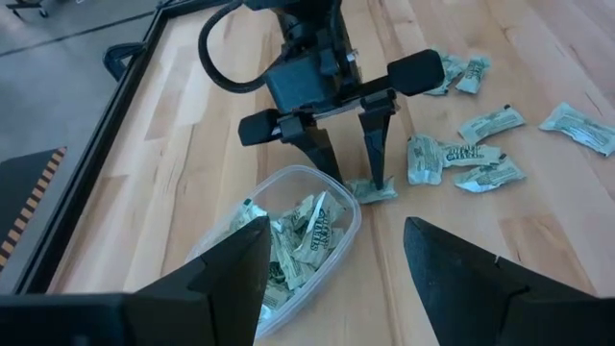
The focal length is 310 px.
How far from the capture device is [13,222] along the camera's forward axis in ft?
5.357

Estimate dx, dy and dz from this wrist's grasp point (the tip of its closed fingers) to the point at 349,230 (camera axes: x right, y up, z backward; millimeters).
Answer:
(22, -25, -145)

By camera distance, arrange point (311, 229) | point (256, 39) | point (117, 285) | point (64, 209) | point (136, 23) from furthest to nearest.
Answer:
1. point (136, 23)
2. point (256, 39)
3. point (64, 209)
4. point (117, 285)
5. point (311, 229)

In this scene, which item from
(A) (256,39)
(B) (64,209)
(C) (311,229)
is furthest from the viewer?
(A) (256,39)

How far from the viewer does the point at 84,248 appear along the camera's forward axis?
0.344 meters

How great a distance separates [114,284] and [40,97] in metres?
2.817

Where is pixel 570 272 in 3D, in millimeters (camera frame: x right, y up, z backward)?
(188, -70, -222)

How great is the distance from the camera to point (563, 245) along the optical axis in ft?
0.765

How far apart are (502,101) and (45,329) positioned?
1.234 feet

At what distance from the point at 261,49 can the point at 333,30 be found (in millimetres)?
270

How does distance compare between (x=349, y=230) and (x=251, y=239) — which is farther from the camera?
(x=349, y=230)

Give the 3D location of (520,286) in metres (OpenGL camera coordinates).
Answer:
(0.041, -0.022, -0.060)

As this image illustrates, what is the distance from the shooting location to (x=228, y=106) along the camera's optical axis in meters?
0.420

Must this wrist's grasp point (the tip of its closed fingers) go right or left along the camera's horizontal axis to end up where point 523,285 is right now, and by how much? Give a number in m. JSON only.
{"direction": "right", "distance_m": 0.032}

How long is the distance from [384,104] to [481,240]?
135 mm

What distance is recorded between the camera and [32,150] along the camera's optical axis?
1.977 metres

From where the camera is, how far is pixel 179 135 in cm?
41.0

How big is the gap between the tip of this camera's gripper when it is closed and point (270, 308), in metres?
0.145

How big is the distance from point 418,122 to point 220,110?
0.254 m

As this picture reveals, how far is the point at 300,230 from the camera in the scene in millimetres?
259

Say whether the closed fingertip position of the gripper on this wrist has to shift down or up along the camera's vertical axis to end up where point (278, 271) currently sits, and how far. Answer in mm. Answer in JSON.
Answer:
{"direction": "down", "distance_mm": 56}

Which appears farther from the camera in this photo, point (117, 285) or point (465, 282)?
point (117, 285)

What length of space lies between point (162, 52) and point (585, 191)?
23.97 inches

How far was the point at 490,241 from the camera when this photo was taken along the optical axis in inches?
9.72

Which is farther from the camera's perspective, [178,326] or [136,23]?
[136,23]

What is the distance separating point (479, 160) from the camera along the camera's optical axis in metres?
0.276

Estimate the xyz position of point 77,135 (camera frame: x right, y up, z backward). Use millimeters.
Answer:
(-1463, 258, -1936)
